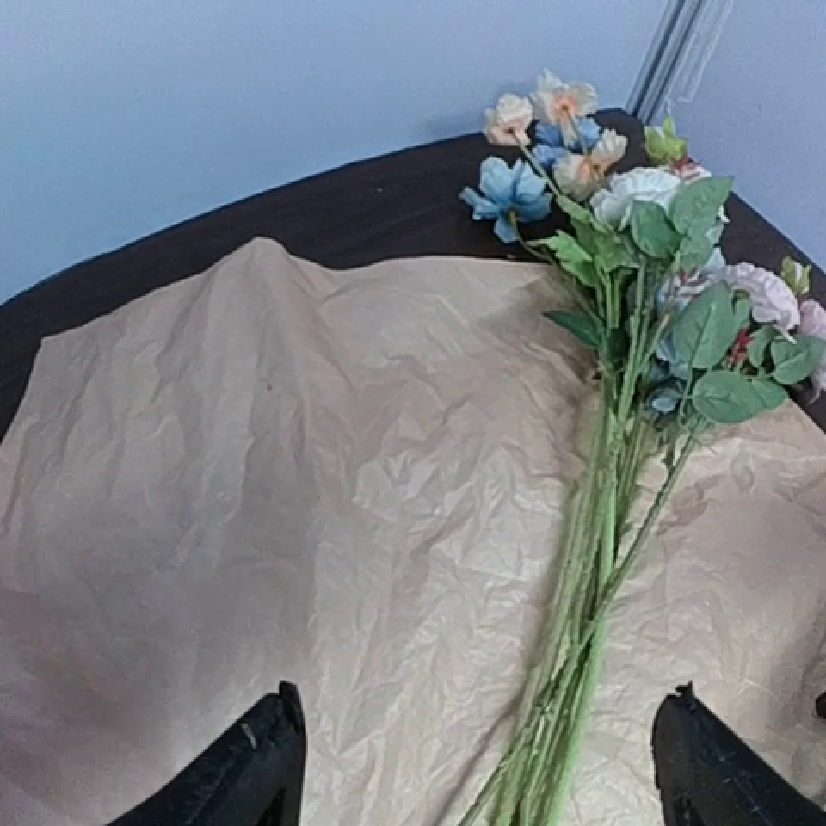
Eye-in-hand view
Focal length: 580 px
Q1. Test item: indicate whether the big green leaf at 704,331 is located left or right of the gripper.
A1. Right.

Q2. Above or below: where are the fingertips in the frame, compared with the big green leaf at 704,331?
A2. Below.

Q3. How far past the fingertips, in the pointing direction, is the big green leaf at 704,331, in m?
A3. 0.25 m.

